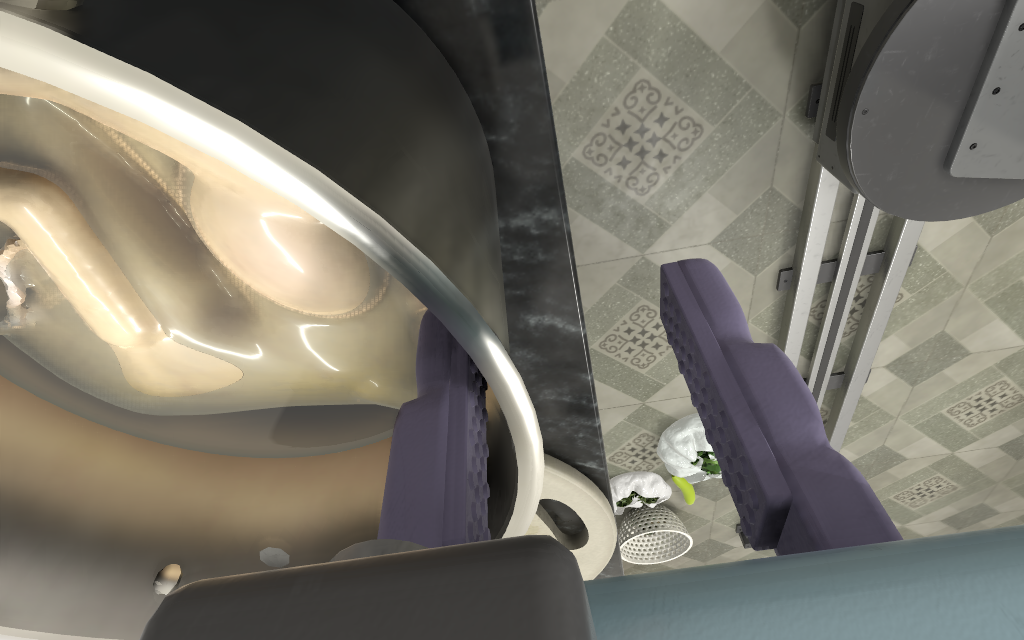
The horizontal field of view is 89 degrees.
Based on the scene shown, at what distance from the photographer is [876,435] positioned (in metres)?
1.668

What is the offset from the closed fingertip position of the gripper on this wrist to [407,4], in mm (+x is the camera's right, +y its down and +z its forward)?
(-26, -100, 45)

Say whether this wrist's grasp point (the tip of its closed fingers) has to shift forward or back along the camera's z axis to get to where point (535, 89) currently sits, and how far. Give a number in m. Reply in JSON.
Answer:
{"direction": "forward", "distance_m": 0.065}

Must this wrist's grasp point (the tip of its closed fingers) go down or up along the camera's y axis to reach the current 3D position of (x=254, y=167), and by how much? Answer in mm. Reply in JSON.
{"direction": "up", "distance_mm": 19}

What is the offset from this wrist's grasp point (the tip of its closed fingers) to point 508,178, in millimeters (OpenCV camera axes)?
(6, -57, 86)

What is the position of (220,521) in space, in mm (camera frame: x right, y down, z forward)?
(-109, 75, 194)

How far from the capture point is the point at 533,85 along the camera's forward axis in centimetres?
18.2

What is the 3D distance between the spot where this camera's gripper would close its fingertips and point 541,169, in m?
0.105

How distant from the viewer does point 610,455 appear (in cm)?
166.1

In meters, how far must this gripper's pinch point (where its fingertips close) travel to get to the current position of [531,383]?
0.172

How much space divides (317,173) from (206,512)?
184mm

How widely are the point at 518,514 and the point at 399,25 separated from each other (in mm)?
135

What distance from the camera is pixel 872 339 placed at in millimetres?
1312

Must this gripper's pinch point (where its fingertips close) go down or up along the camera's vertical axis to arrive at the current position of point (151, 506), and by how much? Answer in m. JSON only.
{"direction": "down", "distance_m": 0.067}

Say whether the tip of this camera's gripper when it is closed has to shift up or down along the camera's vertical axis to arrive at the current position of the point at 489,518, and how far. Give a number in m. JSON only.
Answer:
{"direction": "down", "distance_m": 0.052}

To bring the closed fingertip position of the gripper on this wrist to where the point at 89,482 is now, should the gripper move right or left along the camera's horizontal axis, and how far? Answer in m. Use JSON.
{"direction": "left", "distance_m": 0.142}

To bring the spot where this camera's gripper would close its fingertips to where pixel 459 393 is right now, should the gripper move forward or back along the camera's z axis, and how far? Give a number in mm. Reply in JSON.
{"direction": "back", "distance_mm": 25}

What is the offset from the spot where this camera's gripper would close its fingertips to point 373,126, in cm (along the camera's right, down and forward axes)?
(-1.8, -3.6, -2.4)

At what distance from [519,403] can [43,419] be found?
0.624ft

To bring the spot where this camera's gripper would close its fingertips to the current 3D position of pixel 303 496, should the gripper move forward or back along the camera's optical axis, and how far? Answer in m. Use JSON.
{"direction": "forward", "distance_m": 0.085}
